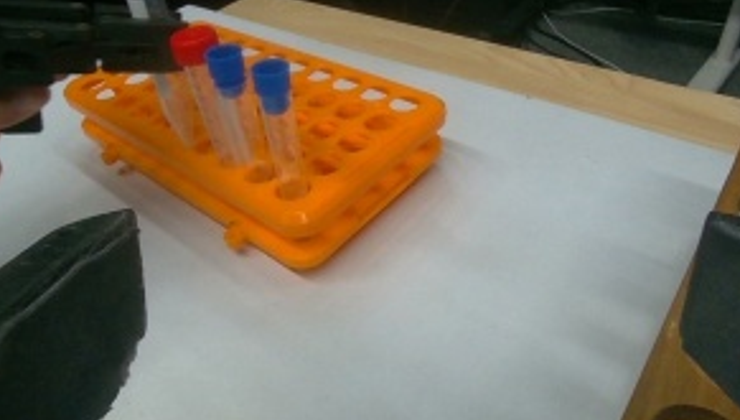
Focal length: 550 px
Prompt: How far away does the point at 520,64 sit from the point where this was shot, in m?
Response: Looks like 0.464 metres.

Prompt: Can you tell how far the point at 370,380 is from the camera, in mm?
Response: 241 millimetres.

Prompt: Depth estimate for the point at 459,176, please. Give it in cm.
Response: About 33.5 centimetres.

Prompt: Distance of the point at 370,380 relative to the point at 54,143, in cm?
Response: roughly 32.1 centimetres

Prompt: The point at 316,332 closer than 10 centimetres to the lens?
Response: no

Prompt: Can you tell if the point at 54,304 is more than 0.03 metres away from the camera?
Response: yes

